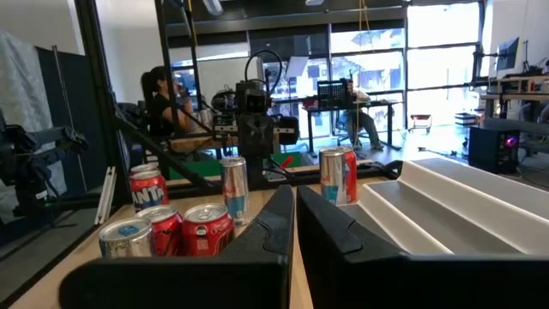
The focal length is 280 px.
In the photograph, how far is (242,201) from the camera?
0.56 m

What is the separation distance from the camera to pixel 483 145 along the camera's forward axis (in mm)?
3051

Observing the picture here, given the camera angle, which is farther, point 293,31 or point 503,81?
point 293,31

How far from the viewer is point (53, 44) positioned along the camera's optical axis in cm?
282.4

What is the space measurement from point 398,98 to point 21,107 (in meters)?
4.59

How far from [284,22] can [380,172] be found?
3.85 metres

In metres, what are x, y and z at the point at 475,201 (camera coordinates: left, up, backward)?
(-0.253, -0.060, -0.346)

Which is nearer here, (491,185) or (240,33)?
(491,185)

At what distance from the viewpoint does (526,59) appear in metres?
3.53

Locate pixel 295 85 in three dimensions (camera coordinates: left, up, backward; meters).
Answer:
(-0.330, 1.014, -4.204)

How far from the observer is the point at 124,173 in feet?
2.42

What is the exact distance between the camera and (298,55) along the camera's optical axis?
4.23 meters

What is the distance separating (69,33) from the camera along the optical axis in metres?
2.91

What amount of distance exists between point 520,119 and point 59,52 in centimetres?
496.8

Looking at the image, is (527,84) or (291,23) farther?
(291,23)

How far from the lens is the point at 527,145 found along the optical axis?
9.339 ft

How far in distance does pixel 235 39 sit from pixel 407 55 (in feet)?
8.57

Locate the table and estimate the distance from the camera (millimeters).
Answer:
(287, 225), 73 millimeters
